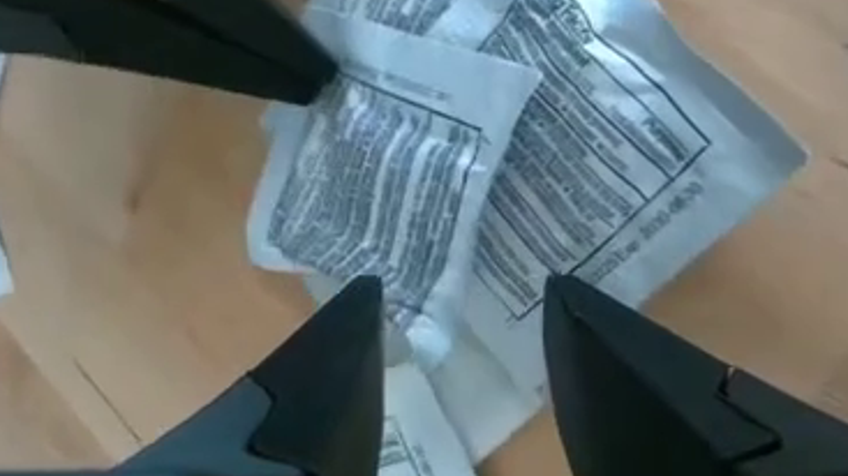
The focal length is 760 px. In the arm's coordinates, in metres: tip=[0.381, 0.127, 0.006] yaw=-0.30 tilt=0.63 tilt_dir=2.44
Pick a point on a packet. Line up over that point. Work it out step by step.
Packet: at (407, 313)
Going straight down, the gripper lands at: (515, 304)
Error right in the picture ≈ -0.018 m
Error up in the picture ≈ -0.005 m
Picture right, in the arm's axes = (cos(yaw), sin(yaw)) = (cos(-0.30), sin(-0.30)) = (0.955, -0.296)
Picture up, in the arm's axes = (-sin(yaw), cos(yaw)) = (0.296, 0.955)
Move = error right × picture right + error up × picture up = -0.018 × (0.955, -0.296) + (-0.005) × (0.296, 0.955) = (-0.019, 0.001) m
Goal = tip + move = (0.381, 0.127) + (-0.019, 0.001) = (0.362, 0.128) m
Distance to move = √((-0.019)² + 0.001²) = 0.019 m
Lined up before moving (within 0.02 m)? 0.019 < 0.02, so yes
